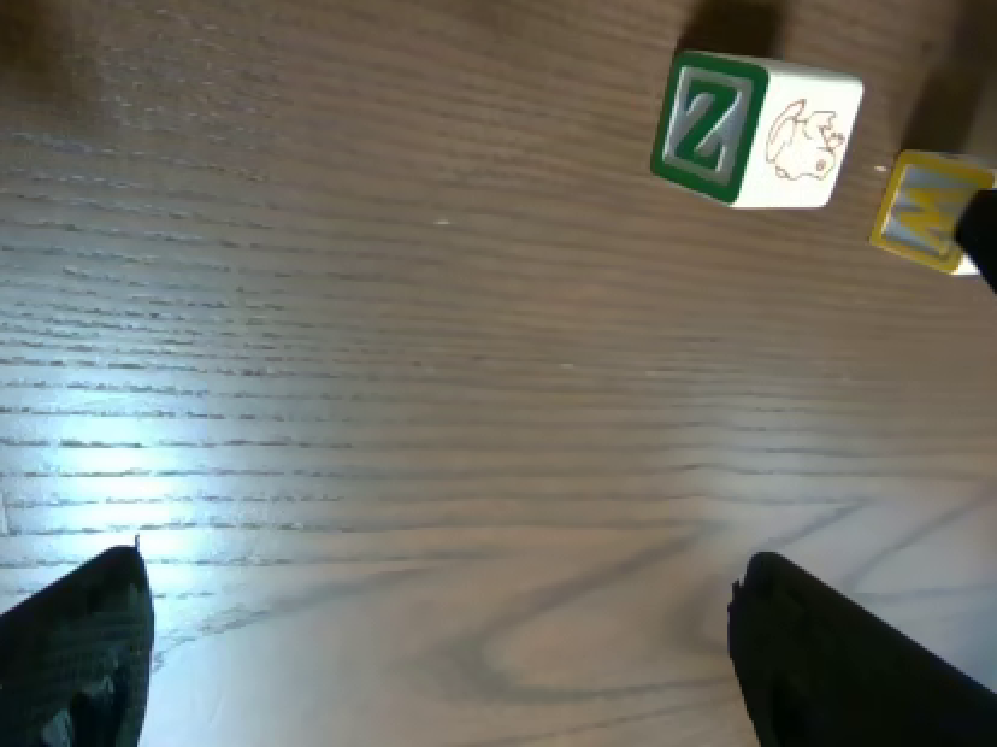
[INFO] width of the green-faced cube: 4.1 cm
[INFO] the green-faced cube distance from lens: 16.4 cm
